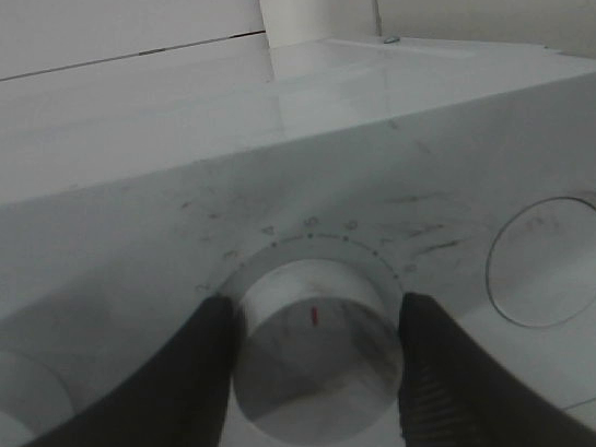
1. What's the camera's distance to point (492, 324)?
about 0.140 m
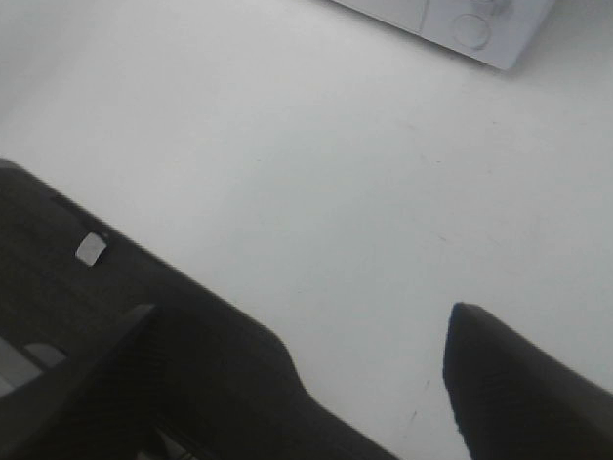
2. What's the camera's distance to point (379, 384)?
about 0.367 m
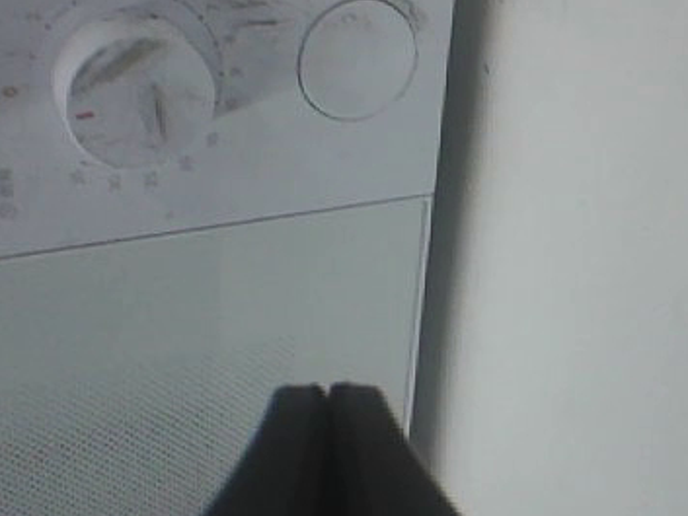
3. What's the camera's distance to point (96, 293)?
about 0.269 m
